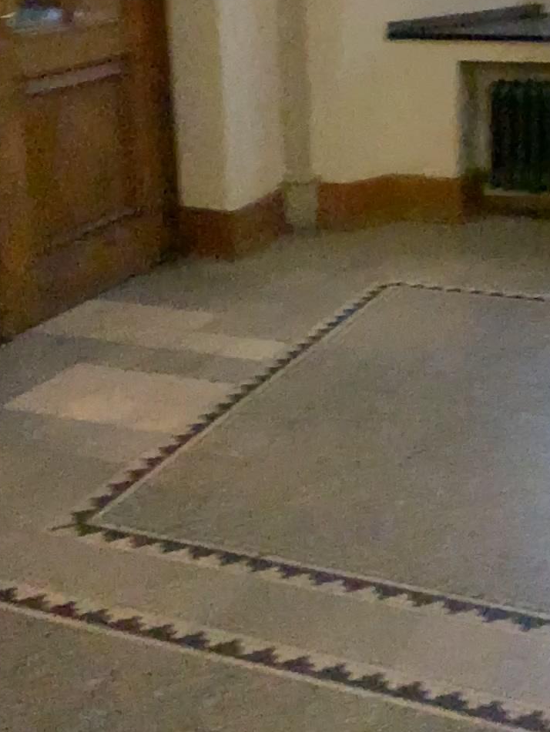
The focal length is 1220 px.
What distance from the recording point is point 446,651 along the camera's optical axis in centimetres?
253

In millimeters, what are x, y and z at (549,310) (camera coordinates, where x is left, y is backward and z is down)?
(-1002, -4403, -197)

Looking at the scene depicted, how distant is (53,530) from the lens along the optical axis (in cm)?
308

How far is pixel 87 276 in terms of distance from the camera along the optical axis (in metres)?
4.84

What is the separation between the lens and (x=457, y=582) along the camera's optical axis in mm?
2765

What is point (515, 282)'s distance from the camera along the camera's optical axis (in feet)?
15.4

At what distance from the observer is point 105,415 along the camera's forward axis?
372 cm

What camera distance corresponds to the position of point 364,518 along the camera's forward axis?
3.06m

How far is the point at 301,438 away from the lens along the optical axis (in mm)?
3519

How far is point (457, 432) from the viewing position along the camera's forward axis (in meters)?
3.49
